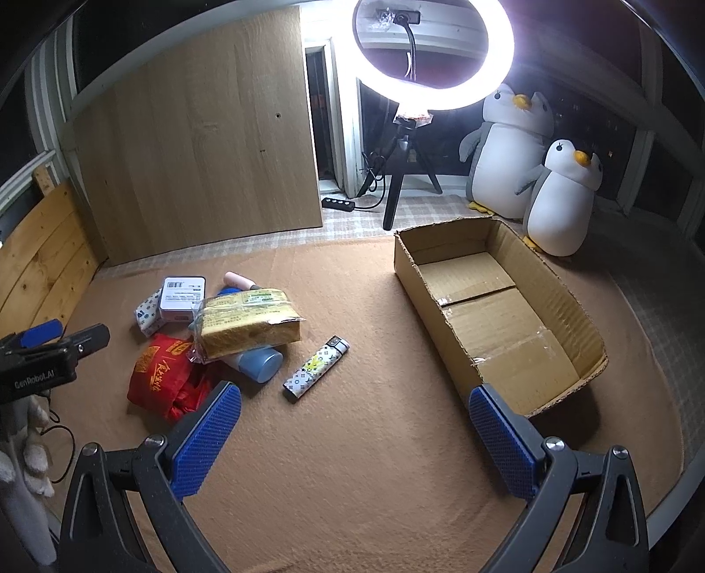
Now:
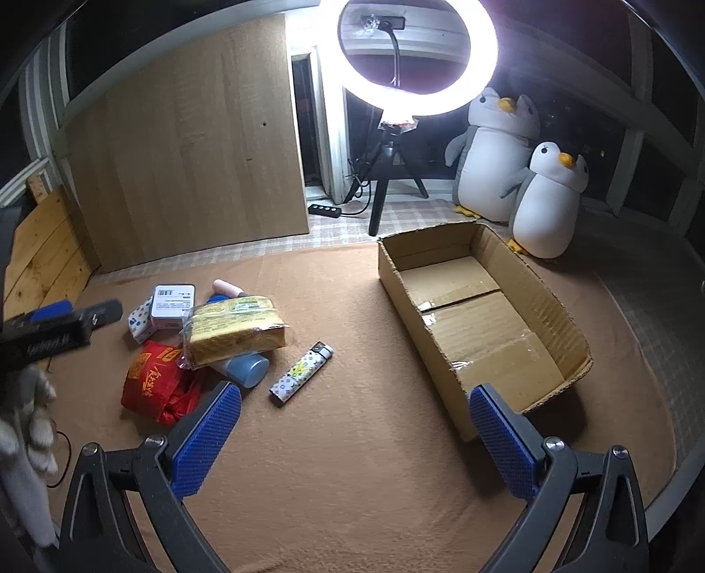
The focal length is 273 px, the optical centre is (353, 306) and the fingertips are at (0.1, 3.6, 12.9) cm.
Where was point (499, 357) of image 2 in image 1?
[516, 354]
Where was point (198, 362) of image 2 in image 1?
[210, 355]
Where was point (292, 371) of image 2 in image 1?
[307, 366]
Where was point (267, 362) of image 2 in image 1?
[281, 356]
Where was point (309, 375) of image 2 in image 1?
[324, 370]
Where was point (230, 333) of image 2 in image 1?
[243, 326]
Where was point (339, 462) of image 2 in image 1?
[355, 459]
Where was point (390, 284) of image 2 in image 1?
[407, 279]
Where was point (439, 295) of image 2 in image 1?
[456, 290]
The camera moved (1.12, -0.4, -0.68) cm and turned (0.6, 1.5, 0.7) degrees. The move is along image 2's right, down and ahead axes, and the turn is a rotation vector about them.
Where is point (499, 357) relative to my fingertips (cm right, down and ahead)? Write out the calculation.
Same point in image 1: (516, 354)
Lens distortion: too large to triangulate
Depth ~ 28.1 cm
Right of the camera ~ 16.9 cm
Down from the camera ~ 5.9 cm
Offset = (right, down, depth) - fingertips = (16.9, 5.9, 28.1) - (0.1, 3.6, 12.9) = (16.8, 2.3, 15.2) cm
Would closing now pinch that exact spot? no
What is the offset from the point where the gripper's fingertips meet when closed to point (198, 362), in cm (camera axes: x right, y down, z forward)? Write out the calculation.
Same point in image 1: (210, 355)
Lens distortion: too large to triangulate
Depth ~ 25.0 cm
Right of the camera ~ -16.3 cm
Down from the camera ~ 5.9 cm
Offset = (right, down, depth) - fingertips = (-16.3, 5.9, 25.0) - (0.1, 3.6, 12.9) = (-16.4, 2.3, 12.1) cm
Would closing now pinch that exact spot? no
